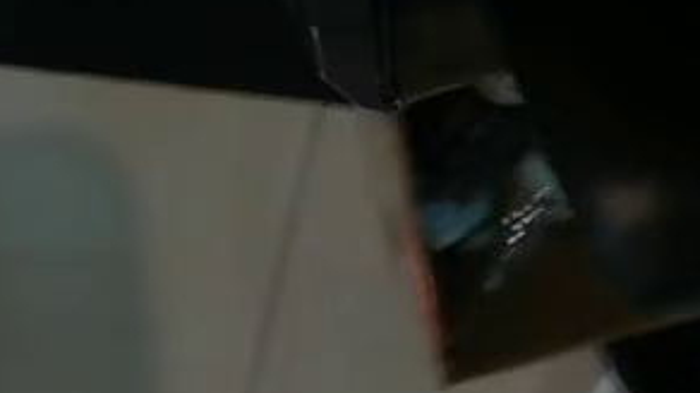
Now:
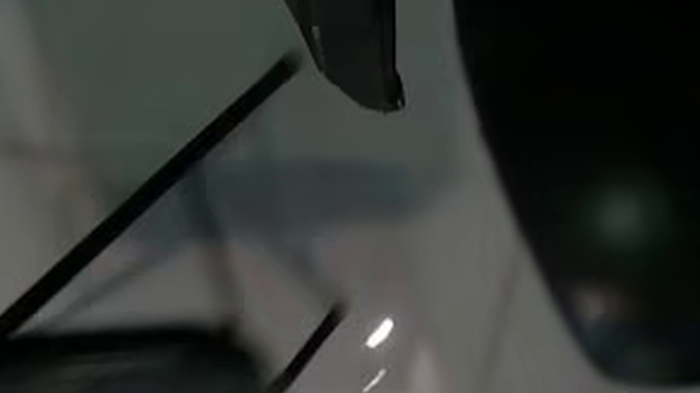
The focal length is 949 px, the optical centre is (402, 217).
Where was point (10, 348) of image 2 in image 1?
out of view
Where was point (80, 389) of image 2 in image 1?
out of view
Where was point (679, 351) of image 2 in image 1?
on the gripper
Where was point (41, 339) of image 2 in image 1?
out of view
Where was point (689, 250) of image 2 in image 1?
on the gripper
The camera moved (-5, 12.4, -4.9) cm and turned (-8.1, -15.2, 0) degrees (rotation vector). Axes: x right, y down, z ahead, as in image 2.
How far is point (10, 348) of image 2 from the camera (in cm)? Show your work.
Same point in image 1: out of view, so can't triangulate
Estimated depth ≈ 76.9 cm
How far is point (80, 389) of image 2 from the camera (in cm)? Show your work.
Same point in image 1: out of view, so can't triangulate
Estimated depth ≈ 77.3 cm
